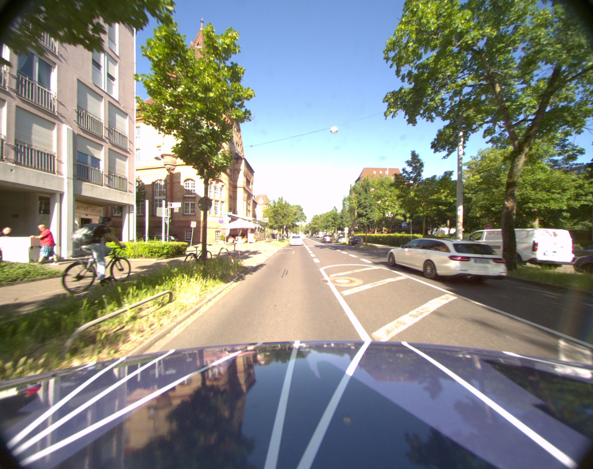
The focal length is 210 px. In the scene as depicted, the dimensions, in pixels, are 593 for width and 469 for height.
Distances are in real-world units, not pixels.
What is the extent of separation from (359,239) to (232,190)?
83.9 ft

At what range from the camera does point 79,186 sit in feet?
35.5

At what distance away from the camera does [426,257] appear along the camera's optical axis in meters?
7.57

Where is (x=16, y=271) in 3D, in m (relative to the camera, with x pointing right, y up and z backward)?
(-7.45, -0.93, -5.52)

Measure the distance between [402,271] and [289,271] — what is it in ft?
16.4

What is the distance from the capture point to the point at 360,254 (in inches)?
704

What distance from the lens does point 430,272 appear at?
23.8 feet

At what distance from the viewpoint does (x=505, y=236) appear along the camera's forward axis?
28.6 feet

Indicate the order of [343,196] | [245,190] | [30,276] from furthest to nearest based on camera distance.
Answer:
[343,196] > [245,190] > [30,276]

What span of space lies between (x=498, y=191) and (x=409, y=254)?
2296cm

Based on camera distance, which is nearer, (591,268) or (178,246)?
(591,268)

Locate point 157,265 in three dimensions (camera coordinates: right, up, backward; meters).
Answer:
(-6.66, -1.35, -9.89)

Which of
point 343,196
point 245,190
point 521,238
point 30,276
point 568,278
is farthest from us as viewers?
point 343,196

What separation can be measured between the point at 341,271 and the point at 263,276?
3.38 meters

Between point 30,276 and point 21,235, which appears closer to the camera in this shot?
point 30,276

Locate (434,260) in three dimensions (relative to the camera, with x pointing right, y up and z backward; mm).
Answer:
(4638, -800, -7074)

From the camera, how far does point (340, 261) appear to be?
490 inches

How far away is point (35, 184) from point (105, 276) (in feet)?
26.7

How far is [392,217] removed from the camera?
50774 mm

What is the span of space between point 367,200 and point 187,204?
24.0m

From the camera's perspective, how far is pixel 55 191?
32.1ft

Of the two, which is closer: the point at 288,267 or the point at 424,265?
the point at 424,265

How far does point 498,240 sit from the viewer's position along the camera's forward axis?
1127cm
